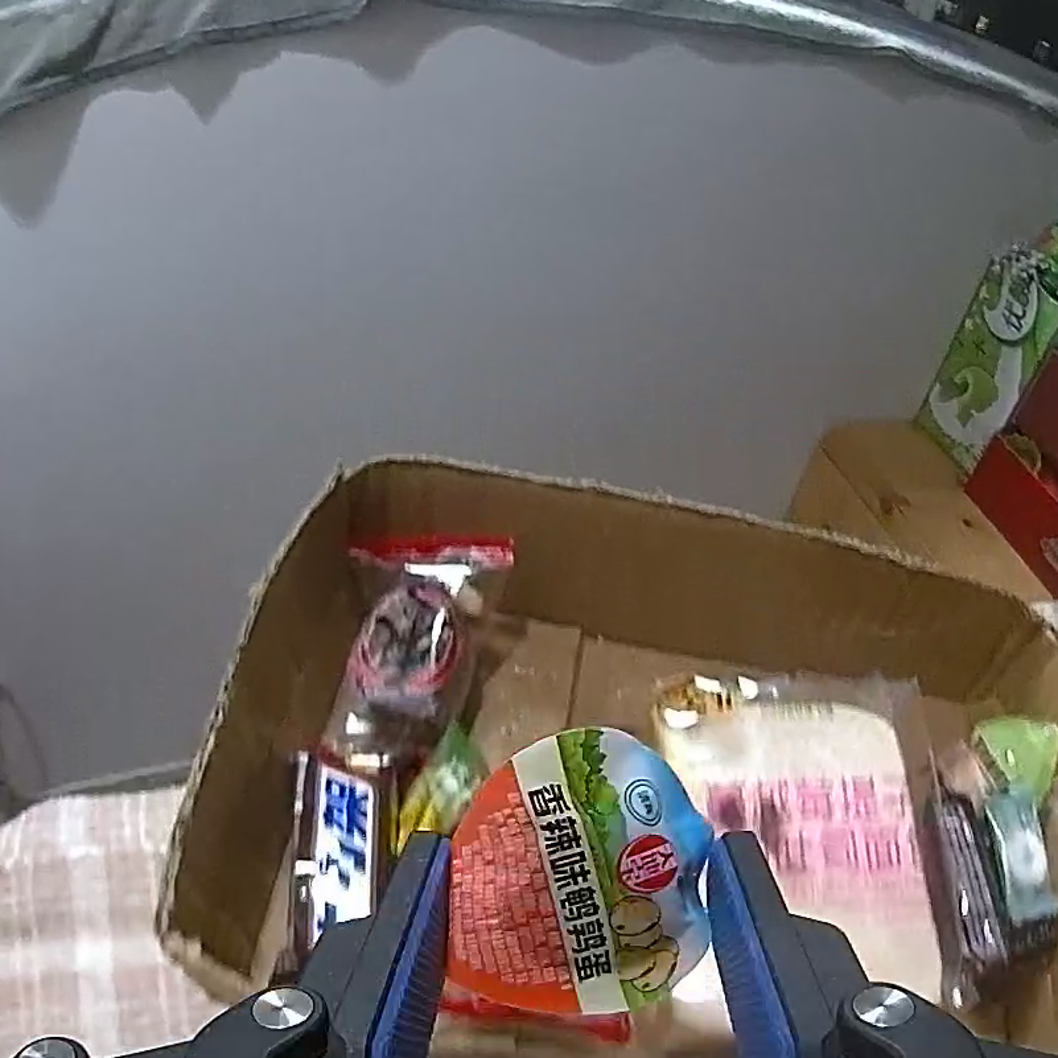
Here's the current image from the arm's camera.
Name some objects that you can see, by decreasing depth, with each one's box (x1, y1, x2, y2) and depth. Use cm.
1. red snack package: [324, 538, 514, 770]; 23.5 cm
2. packaged white bread: [652, 674, 944, 1041]; 23.0 cm

